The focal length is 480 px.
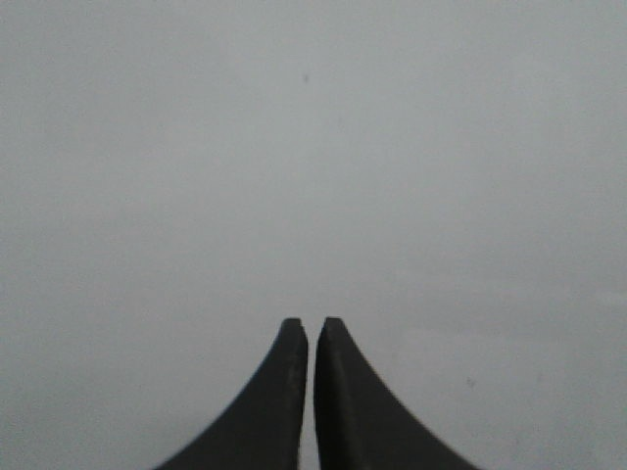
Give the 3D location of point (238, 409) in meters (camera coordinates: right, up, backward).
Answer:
(-0.012, -0.030, -0.075)

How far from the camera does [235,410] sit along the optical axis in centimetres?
7.5

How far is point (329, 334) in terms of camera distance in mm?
102

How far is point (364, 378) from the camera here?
8.6 cm

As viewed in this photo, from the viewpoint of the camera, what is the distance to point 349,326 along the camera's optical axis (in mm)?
227

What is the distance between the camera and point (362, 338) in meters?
0.227

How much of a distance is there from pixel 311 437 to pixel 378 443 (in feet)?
0.562

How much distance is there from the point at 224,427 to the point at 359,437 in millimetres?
19

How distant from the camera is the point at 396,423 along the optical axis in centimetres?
7.2

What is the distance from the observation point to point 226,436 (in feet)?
0.222

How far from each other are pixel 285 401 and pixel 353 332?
0.154m

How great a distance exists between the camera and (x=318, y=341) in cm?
10.2

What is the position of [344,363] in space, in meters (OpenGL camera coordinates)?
(0.006, -0.028, -0.090)

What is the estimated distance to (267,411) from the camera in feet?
0.243

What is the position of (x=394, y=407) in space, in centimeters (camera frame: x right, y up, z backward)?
(1.3, -3.0, -7.7)
